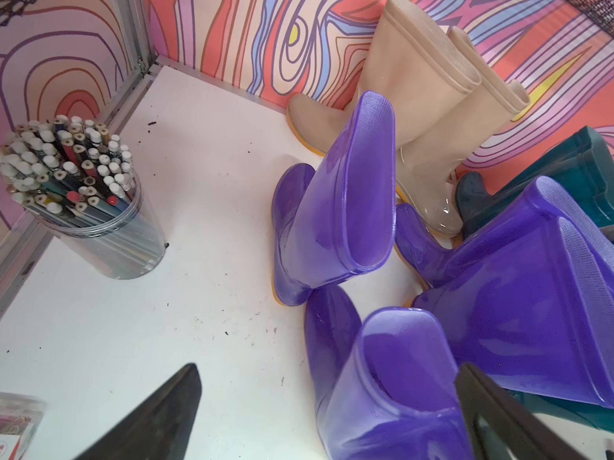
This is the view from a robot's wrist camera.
Operator: If your eyes travel down the frame, which of the purple boot @ (543, 202) or the beige boot @ (416, 69) is the final one they meet?
Robot: the purple boot
Operator: Suppose the image were accidentally flipped horizontally. Would the beige boot @ (416, 69) then show up to the right or left of the purple boot @ (543, 202)?
Robot: right
Operator: Turned upside down, would this picture show the beige boot @ (416, 69) on the gripper's right?
Robot: no
Operator: With x growing to the right, is centre_x minus the purple boot @ (543, 202)'s x less than zero?
Robot: yes
